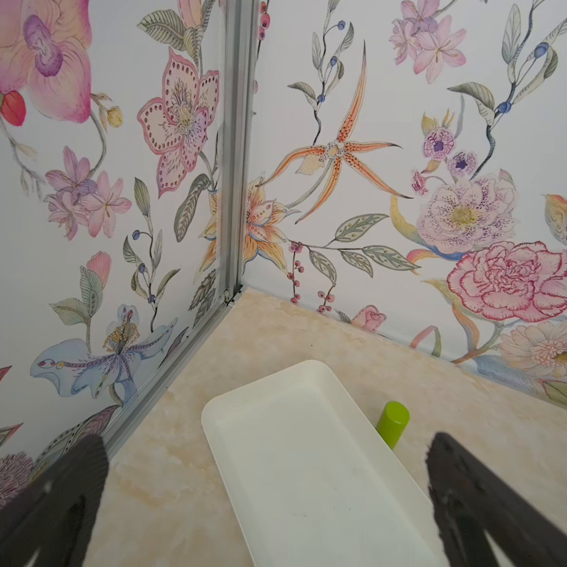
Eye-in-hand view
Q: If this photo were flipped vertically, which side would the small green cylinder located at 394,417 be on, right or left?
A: right
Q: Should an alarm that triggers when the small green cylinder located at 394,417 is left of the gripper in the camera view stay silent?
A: yes
